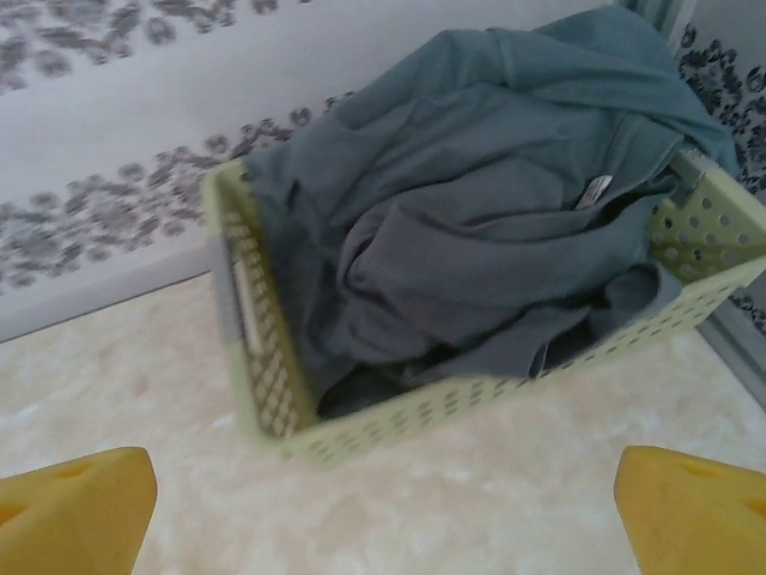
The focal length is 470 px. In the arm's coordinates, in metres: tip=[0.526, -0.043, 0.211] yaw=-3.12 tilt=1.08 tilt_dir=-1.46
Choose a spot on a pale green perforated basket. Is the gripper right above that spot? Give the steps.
Pale green perforated basket: pixel (269, 383)
Going straight down, the gripper lands at: (440, 569)
Error right in the image: about -0.084 m
Error up in the image: about 0.084 m
Image right, in the arm's axes = (cos(yaw), sin(yaw)) = (cos(-3.12), sin(-3.12)) = (-1.000, -0.022)
Image up, in the arm's axes = (-sin(yaw), cos(yaw)) = (0.022, -1.000)
Move = error right * image right + error up * image up = -0.084 * (-1.000, -0.022) + 0.084 * (0.022, -1.000) = (0.086, -0.082) m
Target = tip + move = (0.526, -0.043) + (0.086, -0.082) = (0.612, -0.125) m
Length of the move = sqrt(0.086^2 + (-0.082)^2) = 0.119 m
Lined up (within 0.02 m)? 0.119 >= 0.02, so no
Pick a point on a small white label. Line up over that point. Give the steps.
Small white label: pixel (595, 188)
Going straight down, the gripper lands at: (440, 569)
Error right in the image: about 0.109 m
Error up in the image: about 0.186 m
Image right, in the arm's axes = (cos(yaw), sin(yaw)) = (cos(-3.12), sin(-3.12)) = (-1.000, -0.022)
Image up, in the arm's axes = (-sin(yaw), cos(yaw)) = (0.022, -1.000)
Move = error right * image right + error up * image up = 0.109 * (-1.000, -0.022) + 0.186 * (0.022, -1.000) = (-0.105, -0.188) m
Target = tip + move = (0.526, -0.043) + (-0.105, -0.188) = (0.421, -0.231) m
Length of the move = sqrt((-0.105)^2 + (-0.188)^2) = 0.215 m
Lined up before the move (within 0.02 m)? 0.215 >= 0.02, so no
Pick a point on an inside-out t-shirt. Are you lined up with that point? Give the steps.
Inside-out t-shirt: pixel (479, 229)
Going straight down, the gripper lands at: (440, 569)
Error right in the image: about 0.034 m
Error up in the image: about 0.136 m
Image right, in the arm's axes = (cos(yaw), sin(yaw)) = (cos(-3.12), sin(-3.12)) = (-1.000, -0.022)
Image up, in the arm's axes = (-sin(yaw), cos(yaw)) = (0.022, -1.000)
Move = error right * image right + error up * image up = 0.034 * (-1.000, -0.022) + 0.136 * (0.022, -1.000) = (-0.031, -0.137) m
Target = tip + move = (0.526, -0.043) + (-0.031, -0.137) = (0.495, -0.180) m
Length of the move = sqrt((-0.031)^2 + (-0.137)^2) = 0.140 m
Lined up (within 0.02 m)? 0.140 >= 0.02, so no
